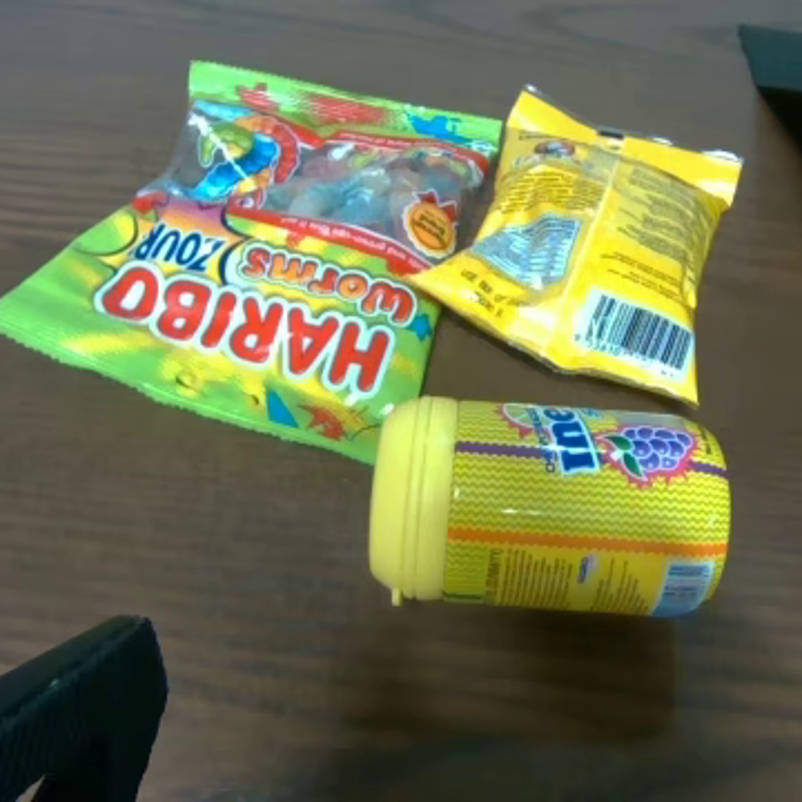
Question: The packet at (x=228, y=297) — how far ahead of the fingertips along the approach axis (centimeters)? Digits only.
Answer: 18.1

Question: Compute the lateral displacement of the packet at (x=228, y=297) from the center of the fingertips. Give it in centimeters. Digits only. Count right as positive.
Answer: -9.5

